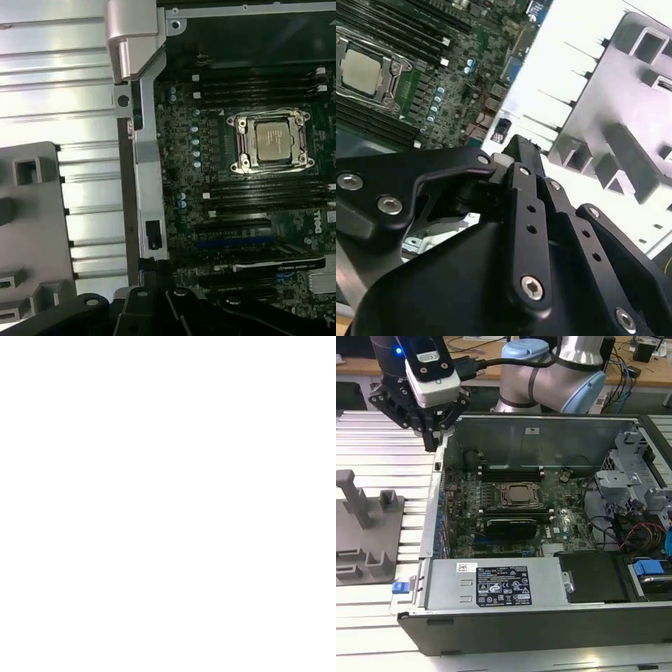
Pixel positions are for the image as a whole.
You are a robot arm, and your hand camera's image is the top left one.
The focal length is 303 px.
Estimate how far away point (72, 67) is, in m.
0.38
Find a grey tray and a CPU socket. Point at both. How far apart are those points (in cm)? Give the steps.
Grey tray: at (39, 229), depth ≈ 36.3 cm
CPU socket: at (273, 141), depth ≈ 35.4 cm
Gap in the image plane ≈ 29.8 cm
Depth gap = 36.3 - 35.4 = 0.9 cm
Distance = √(gap in the image plane² + depth gap²) = √(29.8² + 0.9²) = 29.8 cm
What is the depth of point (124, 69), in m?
0.22
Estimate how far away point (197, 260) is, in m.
0.30
